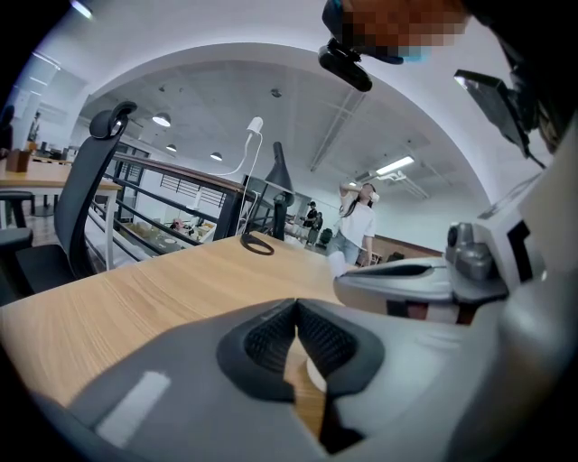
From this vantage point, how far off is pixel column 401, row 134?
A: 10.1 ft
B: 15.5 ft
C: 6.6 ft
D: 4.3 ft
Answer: C
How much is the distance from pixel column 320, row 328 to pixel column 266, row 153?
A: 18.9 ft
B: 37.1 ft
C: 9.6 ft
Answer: A
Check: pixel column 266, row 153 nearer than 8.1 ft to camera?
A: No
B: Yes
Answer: A
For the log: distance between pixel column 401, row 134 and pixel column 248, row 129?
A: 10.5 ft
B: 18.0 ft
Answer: A
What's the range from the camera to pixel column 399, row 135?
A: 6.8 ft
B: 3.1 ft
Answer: A
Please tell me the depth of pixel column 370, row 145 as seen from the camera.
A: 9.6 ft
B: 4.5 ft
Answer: A
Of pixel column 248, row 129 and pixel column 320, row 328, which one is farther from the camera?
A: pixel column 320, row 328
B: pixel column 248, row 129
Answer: B
